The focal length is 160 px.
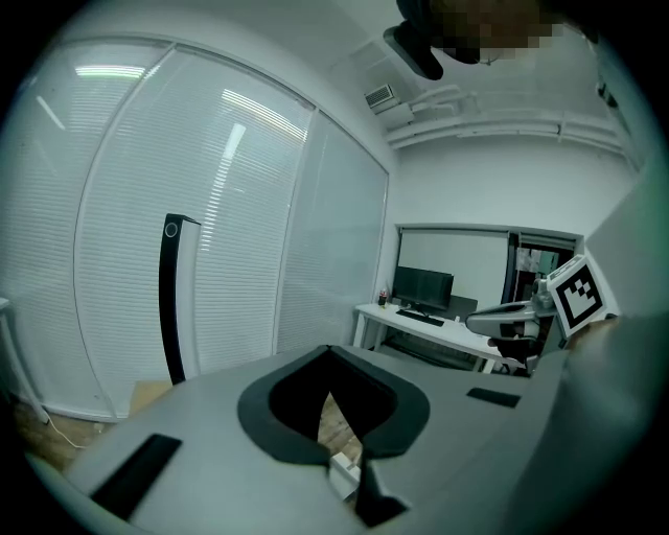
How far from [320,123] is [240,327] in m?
1.590

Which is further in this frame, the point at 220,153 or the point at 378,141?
the point at 378,141

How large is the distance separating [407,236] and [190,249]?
2.175 meters

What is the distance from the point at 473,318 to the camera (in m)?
0.175

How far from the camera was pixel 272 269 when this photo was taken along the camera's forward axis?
94.1 centimetres

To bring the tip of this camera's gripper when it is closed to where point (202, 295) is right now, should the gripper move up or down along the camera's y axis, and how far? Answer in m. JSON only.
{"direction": "down", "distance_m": 0.089}

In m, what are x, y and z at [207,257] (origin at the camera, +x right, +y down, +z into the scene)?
(-0.633, -0.052, 0.679)

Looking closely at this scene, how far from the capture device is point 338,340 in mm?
1479

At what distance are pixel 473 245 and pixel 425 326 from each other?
3.641 feet

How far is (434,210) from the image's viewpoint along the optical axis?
1607mm

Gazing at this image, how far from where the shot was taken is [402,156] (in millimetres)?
1893

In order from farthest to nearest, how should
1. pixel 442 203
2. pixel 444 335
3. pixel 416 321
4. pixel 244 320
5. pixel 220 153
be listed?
pixel 442 203 → pixel 416 321 → pixel 444 335 → pixel 244 320 → pixel 220 153

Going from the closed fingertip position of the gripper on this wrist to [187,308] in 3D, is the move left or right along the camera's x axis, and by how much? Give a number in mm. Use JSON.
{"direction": "left", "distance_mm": 510}

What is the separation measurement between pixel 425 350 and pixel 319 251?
2196 millimetres

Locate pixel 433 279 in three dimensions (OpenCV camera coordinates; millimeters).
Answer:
(1001, 117, 1405)

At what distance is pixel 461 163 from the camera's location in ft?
4.438

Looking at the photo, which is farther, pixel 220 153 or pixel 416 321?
pixel 416 321

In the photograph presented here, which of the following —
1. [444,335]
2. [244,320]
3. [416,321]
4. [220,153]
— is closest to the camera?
[220,153]

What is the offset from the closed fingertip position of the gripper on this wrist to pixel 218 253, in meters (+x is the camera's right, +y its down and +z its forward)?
(-0.597, -0.128, 0.607)

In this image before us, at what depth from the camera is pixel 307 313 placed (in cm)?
118.1

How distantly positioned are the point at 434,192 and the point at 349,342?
6.598 feet

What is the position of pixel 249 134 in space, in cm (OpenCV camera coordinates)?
(-48.0, -77.6, 68.8)

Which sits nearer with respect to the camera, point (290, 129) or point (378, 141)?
point (290, 129)

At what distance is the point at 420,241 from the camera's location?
184.6 cm

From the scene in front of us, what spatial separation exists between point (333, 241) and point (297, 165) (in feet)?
2.075

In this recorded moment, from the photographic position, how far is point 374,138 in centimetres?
148.9

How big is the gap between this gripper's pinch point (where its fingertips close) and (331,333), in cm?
140.9
